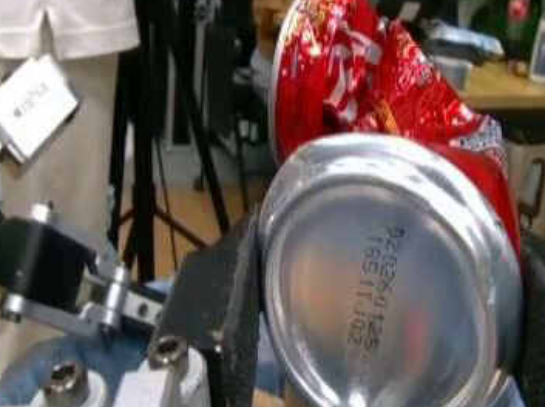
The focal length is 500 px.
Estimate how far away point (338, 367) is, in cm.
12.7
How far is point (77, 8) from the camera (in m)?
0.597
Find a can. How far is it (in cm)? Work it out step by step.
Pixel: (392, 276)
Edges: (266, 298), (520, 275)
Apparent size = √((520 - 266)² + (298 - 275)²) = 255 px
True size ≈ 6.1 cm
Depth = focal length × true size / apparent size = 500 × 6.1 / 255 = 12.0 cm
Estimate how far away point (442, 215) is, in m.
0.108
